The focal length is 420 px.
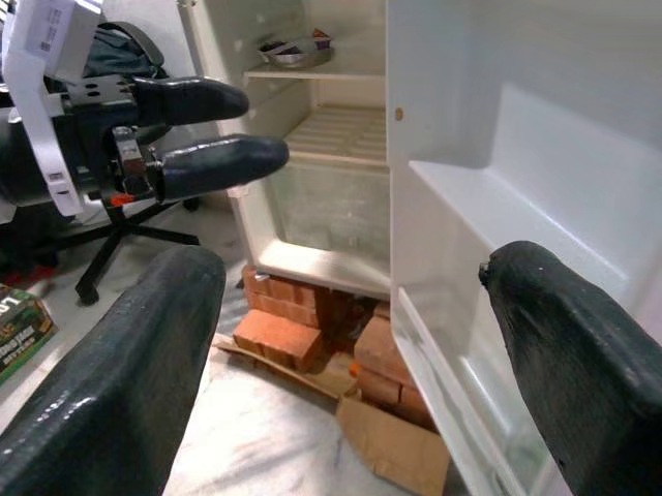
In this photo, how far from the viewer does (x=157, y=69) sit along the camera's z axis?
1.212 meters

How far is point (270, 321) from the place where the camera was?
3.462ft

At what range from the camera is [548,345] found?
0.075 meters

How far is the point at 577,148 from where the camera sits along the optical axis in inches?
12.93

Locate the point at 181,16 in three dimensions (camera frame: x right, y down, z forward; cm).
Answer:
(-24.8, -37.9, 68.7)

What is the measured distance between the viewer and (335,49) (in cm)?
81.8

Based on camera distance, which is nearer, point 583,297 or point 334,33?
point 583,297

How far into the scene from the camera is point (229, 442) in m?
0.893

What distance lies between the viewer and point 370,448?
82.5 cm

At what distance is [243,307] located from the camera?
1.210m

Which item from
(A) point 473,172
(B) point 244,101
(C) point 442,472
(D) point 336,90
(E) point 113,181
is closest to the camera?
(E) point 113,181

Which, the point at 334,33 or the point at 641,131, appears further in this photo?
the point at 334,33

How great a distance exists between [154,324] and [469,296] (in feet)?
1.936

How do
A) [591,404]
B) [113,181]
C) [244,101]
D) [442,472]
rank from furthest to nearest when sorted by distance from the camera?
[442,472] > [244,101] > [113,181] > [591,404]

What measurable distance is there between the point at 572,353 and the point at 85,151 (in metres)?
0.213

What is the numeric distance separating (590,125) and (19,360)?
1.365 m

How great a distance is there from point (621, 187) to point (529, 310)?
275mm

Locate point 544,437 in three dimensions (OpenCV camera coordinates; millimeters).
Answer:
(42, 39, 81)

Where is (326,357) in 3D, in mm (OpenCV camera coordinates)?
(-9, 287, 1032)

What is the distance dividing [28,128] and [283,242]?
33.12 inches

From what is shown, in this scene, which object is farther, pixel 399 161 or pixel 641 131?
pixel 399 161

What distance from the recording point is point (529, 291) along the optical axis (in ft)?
0.262

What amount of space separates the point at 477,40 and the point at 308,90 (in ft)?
2.114
